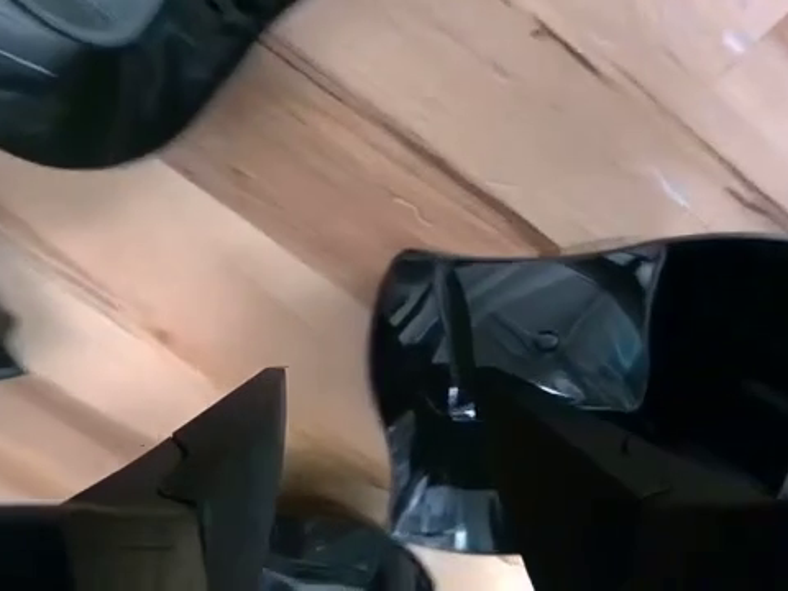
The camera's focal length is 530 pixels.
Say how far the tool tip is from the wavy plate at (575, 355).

about 0.056 metres

